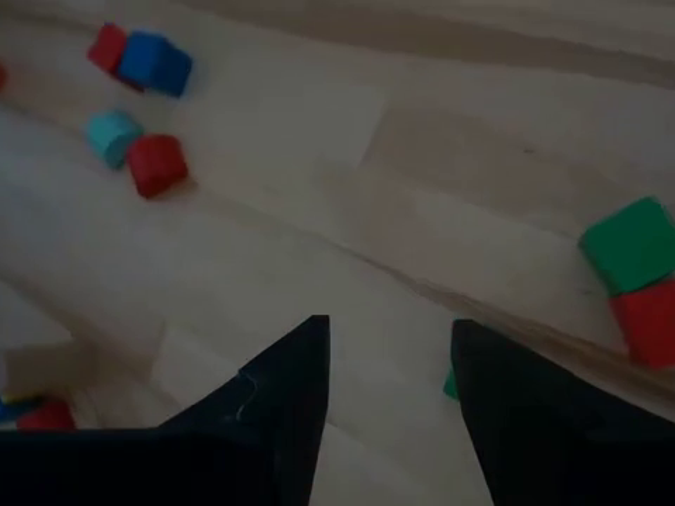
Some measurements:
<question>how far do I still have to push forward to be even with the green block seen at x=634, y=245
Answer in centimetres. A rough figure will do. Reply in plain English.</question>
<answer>In the gripper's forward direction, the gap from the tips to the green block seen at x=634, y=245 measures 8 cm.</answer>
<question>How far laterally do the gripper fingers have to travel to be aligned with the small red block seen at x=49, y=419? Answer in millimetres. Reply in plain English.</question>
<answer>To line the gripper up with the small red block seen at x=49, y=419, it needs to move 222 mm left.</answer>
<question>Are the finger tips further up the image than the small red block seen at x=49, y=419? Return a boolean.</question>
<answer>True.</answer>
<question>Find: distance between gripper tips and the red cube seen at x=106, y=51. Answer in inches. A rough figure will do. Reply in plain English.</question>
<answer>The separation between the fingertips and the red cube seen at x=106, y=51 measures 12 in.</answer>
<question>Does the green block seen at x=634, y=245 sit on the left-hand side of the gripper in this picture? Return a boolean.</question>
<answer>false</answer>
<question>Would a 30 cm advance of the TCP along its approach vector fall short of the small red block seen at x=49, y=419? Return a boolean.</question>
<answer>false</answer>
